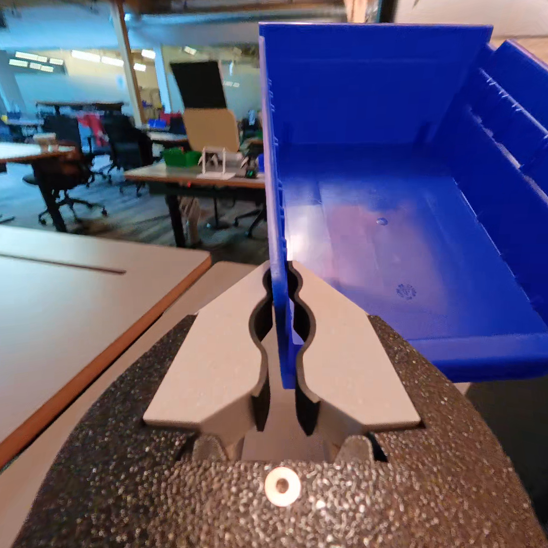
Which of these two is further from the camera: pixel (5, 502), pixel (16, 198)?
=> pixel (16, 198)
how far pixel (310, 197) from pixel (5, 502)
=> approx. 46 cm
How long would a straight line from pixel (256, 146) to pixel (16, 198) be?
=> approx. 391 cm
